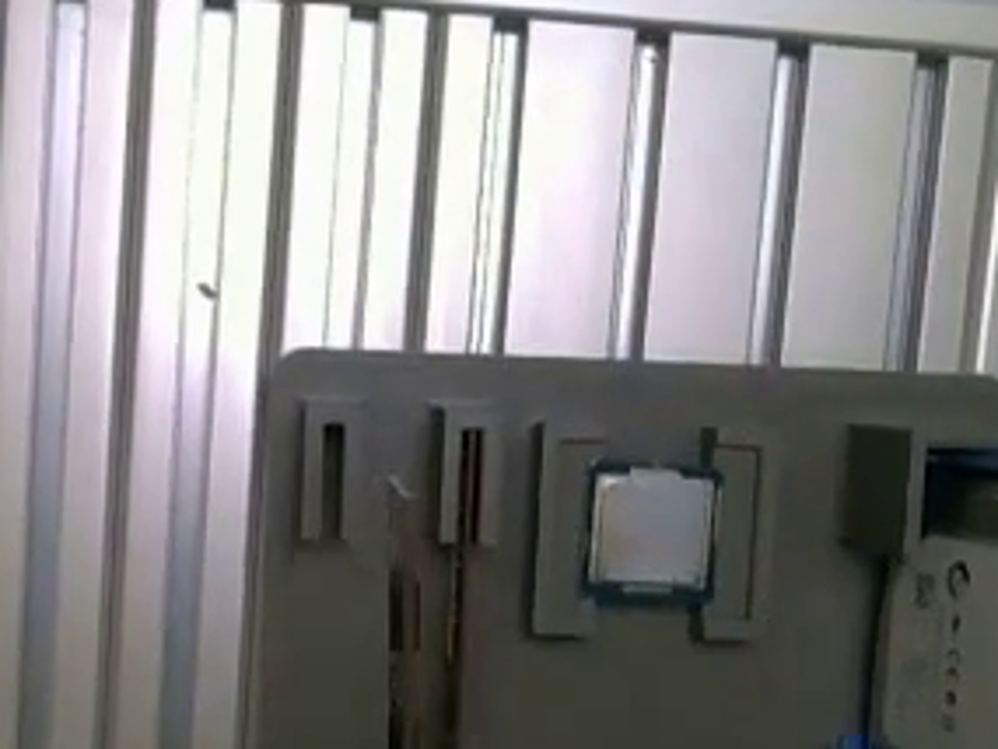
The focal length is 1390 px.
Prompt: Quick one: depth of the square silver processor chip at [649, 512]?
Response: Approximately 36.8 cm.

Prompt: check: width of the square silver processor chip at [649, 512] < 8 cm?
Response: Yes.

